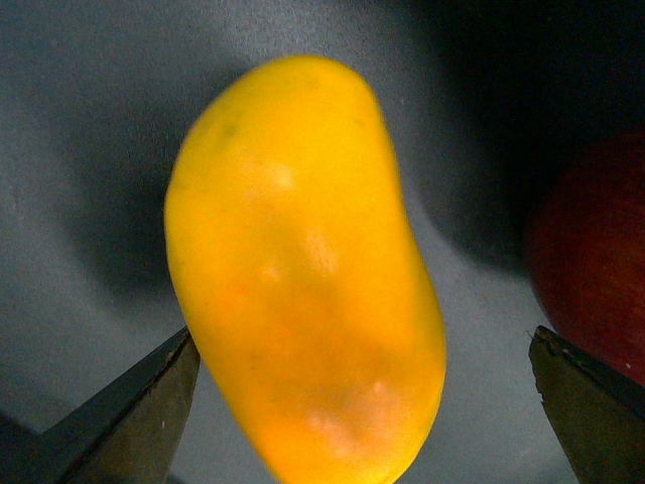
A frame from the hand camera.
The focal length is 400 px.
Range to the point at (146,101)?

4.3 inches

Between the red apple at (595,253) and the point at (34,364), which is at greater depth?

the point at (34,364)

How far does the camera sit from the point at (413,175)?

5.3 inches

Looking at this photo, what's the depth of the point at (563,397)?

3.6 inches

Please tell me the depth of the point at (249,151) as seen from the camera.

2.9 inches

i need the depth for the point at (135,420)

2.9 inches

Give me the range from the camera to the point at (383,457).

3.4 inches

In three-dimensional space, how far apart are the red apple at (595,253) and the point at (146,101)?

4.8 inches

